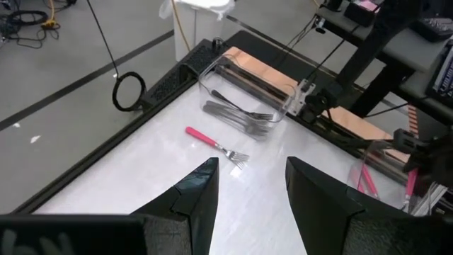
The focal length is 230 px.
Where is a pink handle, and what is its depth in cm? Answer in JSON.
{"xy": [191, 131], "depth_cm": 63.5}
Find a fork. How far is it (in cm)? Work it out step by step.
Position in the image: (238, 158)
Edge pixels: (187, 133), (244, 161)
Apparent size = √((244 − 187)² + (161 − 133)²) = 64 px
Physical size ≈ 17.4 cm
Distance from the camera = focal length × physical size / apparent size = 230 × 17.4 / 64 = 62.5 cm
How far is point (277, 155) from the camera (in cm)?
64.8
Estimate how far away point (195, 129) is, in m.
0.640
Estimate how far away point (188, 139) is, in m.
0.630
